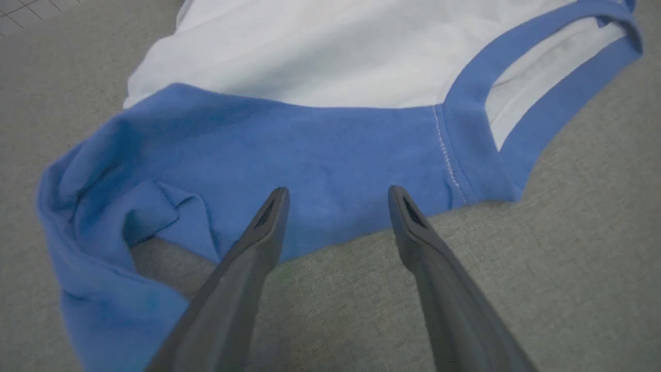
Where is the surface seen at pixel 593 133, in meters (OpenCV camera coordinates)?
(0.139, -0.023, 0.127)

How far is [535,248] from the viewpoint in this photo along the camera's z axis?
0.113 meters

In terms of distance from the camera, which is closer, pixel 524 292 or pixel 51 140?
pixel 524 292

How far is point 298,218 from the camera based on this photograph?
0.385ft

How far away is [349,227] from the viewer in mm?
117

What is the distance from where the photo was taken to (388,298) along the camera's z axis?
0.110 metres

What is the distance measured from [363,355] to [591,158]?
14.7 cm

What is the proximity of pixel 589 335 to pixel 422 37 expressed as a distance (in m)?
0.169

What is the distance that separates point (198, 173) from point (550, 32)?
209mm

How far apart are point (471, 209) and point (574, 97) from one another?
3.49 inches

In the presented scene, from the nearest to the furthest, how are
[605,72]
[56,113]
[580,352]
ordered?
[580,352]
[605,72]
[56,113]

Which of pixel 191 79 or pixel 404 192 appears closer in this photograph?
pixel 404 192

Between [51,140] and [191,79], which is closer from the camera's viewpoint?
[191,79]

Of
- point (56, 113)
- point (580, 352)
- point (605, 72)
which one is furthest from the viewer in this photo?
point (56, 113)

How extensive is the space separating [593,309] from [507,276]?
1.60 inches

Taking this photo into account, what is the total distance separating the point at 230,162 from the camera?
5.05 inches

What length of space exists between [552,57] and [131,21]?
285 mm

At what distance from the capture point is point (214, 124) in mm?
130

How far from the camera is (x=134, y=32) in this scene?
0.179 m

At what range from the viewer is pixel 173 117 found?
121 millimetres

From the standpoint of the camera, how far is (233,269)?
7.2 centimetres

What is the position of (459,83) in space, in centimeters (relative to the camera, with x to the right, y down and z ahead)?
(6.9, -5.0, 13.3)

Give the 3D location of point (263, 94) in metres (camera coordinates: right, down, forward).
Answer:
(-0.035, -0.044, 0.135)
